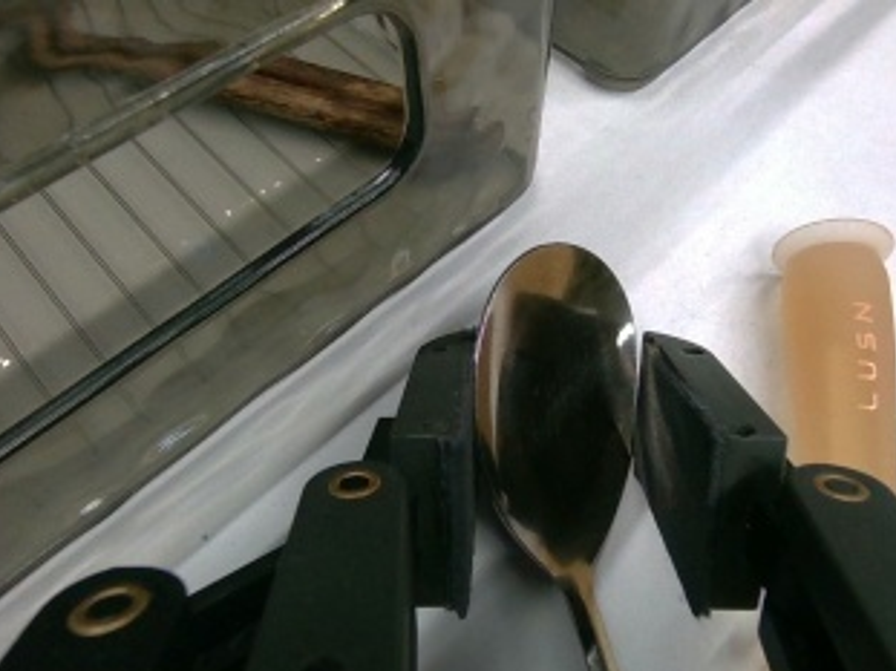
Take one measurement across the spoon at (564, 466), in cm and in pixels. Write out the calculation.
Physical size ≈ 2.1 cm
Endpoints: (485, 466), (626, 466)
Apparent size = 626 - 485 = 141 px
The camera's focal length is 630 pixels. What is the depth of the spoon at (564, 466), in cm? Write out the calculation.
Distance from the camera = focal length * physical size / apparent size = 630 * 2.1 / 141 = 9.4 cm
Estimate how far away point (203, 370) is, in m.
0.094
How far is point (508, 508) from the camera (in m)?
0.087
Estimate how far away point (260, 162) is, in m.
0.136
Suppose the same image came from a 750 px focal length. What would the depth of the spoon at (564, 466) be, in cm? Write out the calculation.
Distance from the camera = focal length * physical size / apparent size = 750 * 2.1 / 141 = 11.2 cm
